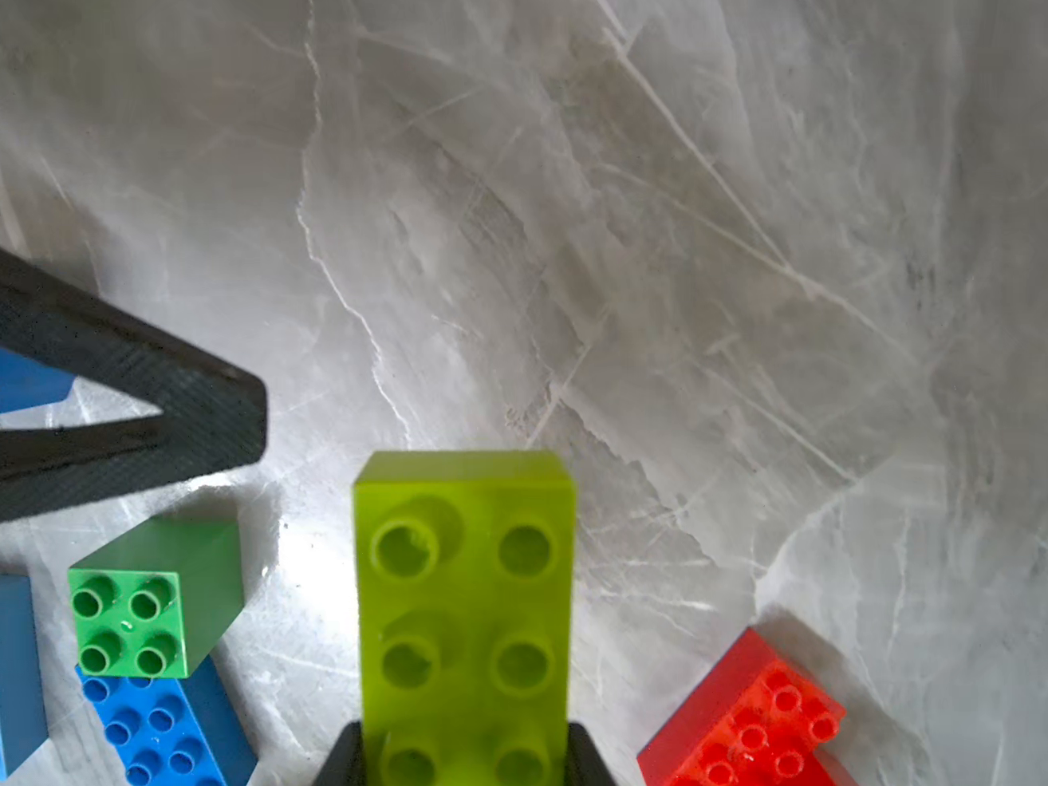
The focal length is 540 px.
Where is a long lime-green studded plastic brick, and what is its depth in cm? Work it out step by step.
Pixel: (464, 520)
Edge pixels: (361, 671), (567, 671)
Span in the image = 567 − 361 = 206 px
Real span ≈ 3.0 cm
Distance from the camera = focal length × real span ÷ span in the image = 540 × 3.0 ÷ 206 = 7.9 cm
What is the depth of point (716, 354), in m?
0.173
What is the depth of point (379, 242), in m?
0.168
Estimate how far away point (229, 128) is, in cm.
16.1
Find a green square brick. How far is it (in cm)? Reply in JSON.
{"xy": [156, 590], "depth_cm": 14.8}
